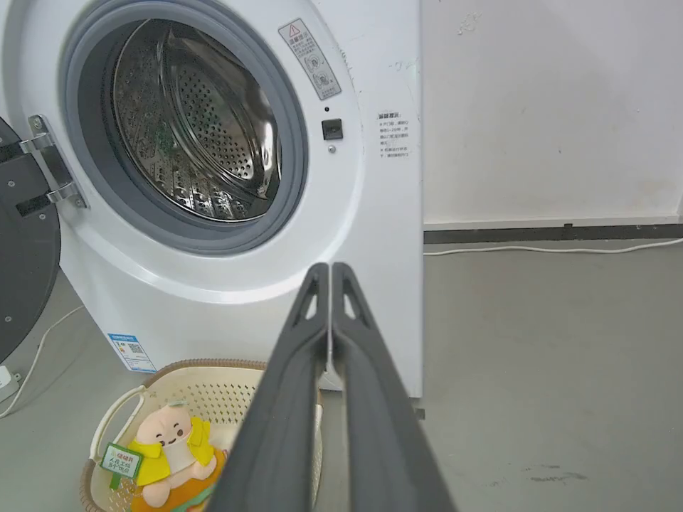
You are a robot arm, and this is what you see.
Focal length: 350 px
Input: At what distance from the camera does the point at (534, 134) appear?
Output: 83.6 centimeters.
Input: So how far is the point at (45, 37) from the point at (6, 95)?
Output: 10.4 centimeters.
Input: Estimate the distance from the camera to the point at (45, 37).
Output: 38.3 centimeters.
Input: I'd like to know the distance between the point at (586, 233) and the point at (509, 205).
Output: 21.0 centimeters.
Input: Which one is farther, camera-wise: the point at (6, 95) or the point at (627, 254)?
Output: The point at (627, 254).
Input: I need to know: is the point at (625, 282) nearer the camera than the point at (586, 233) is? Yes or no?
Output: Yes.
